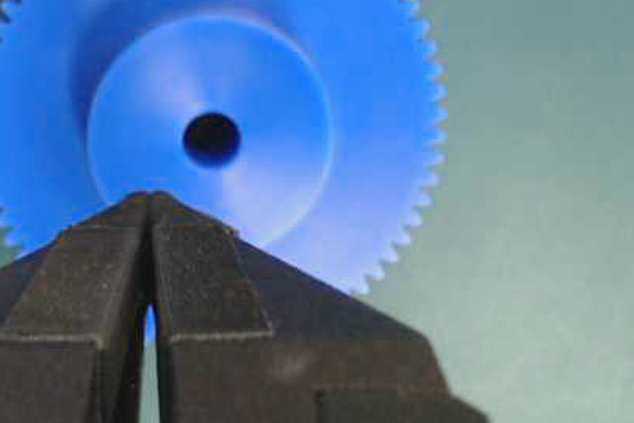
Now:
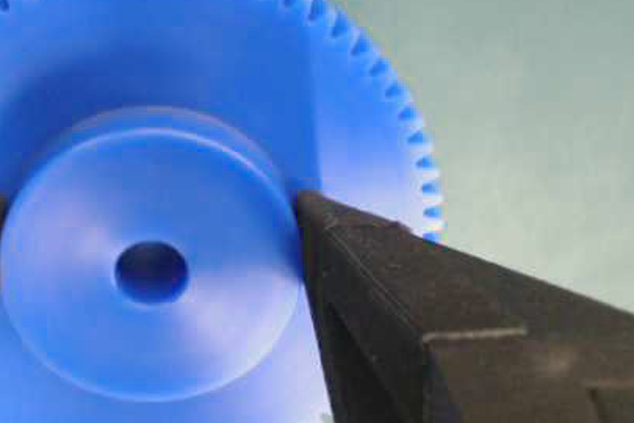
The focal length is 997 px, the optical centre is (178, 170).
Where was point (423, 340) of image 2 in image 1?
on the gripper
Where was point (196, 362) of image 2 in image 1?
hidden
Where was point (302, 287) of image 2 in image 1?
moved
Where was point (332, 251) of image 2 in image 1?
on the gripper
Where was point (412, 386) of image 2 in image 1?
on the gripper
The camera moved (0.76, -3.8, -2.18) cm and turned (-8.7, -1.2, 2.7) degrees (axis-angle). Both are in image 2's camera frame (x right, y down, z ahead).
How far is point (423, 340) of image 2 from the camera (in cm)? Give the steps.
Same point in image 1: it moves with the camera, so can't triangulate
Depth by eye ≈ 10.3 cm
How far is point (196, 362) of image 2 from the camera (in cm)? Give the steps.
Same point in image 1: hidden, so can't triangulate
Depth by eye ≈ 16.7 cm
